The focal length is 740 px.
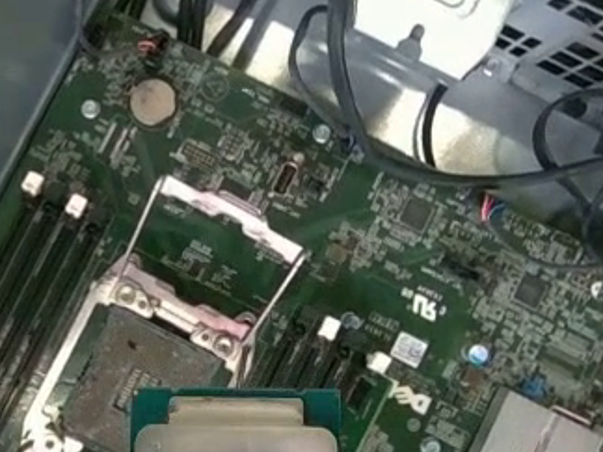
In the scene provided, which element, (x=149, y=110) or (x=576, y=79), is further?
(x=576, y=79)

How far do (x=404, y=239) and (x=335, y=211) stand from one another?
0.032m

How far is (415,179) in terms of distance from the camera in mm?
320

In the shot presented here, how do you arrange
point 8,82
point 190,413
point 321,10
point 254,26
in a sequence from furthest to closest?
point 254,26
point 321,10
point 8,82
point 190,413

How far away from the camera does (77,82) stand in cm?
31.1

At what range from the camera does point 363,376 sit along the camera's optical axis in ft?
1.003

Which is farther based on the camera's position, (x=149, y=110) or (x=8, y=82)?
(x=149, y=110)

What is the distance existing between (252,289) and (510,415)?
117mm

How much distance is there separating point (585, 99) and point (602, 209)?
0.053 metres

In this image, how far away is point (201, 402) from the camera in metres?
0.162

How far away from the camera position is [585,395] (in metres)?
0.333

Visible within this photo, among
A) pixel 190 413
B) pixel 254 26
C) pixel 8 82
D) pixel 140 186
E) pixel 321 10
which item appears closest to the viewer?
pixel 190 413

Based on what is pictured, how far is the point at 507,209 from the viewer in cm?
33.2

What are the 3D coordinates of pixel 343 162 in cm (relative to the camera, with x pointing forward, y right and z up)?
(32.4, 1.7, 2.7)

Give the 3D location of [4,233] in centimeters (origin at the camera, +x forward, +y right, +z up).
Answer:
(30.3, -12.7, -0.3)

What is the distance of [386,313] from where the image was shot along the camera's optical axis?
0.324m

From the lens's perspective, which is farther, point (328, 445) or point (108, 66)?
point (108, 66)

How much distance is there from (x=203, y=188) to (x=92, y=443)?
0.385ft

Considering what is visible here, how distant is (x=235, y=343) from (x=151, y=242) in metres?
0.055

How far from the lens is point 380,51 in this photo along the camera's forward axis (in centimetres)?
25.2

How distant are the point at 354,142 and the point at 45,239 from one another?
13.6 cm

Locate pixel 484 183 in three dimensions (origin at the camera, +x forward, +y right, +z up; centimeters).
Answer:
(32.0, 7.5, 1.8)

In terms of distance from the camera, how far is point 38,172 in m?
0.307
